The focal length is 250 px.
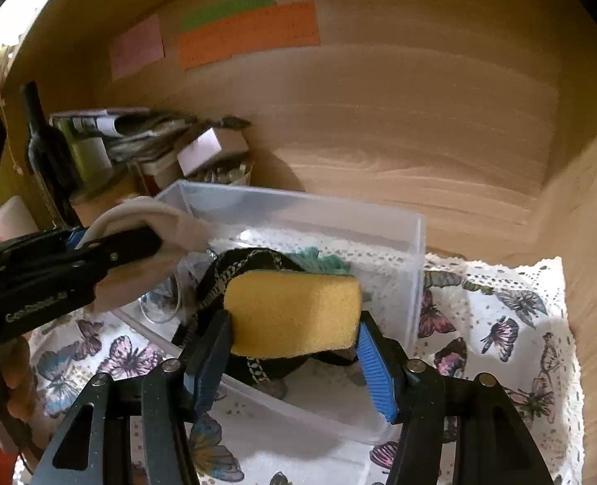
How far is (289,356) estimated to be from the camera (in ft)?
0.351

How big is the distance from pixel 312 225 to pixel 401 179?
0.147 meters

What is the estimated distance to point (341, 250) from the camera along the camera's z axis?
0.256m

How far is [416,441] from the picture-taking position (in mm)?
42

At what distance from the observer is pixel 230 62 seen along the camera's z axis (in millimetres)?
267

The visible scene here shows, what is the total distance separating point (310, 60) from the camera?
0.246 metres

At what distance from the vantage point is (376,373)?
8.0cm

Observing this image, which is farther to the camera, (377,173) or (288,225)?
(377,173)

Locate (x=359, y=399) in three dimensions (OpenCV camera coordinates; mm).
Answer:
(42, 105, 144)

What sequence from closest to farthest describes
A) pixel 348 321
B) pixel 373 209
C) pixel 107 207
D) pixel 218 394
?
1. pixel 348 321
2. pixel 218 394
3. pixel 373 209
4. pixel 107 207

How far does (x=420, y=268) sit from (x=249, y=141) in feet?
0.954

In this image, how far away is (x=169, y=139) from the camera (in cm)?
28.1

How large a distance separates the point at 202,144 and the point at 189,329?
0.219m

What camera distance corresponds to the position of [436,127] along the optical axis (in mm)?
249

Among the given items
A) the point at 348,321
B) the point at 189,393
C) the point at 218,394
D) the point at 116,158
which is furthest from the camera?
the point at 116,158

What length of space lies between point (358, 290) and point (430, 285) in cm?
13.7

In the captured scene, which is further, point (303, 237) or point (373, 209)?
point (303, 237)

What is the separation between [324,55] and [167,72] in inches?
9.49

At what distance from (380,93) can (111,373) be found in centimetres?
40.2

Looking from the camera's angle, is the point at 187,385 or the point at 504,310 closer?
the point at 187,385

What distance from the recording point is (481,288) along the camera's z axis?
0.195 m

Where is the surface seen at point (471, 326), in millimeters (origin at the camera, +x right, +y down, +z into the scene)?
(146, 68, 170)

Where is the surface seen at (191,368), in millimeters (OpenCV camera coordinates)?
(-33, 39, 67)
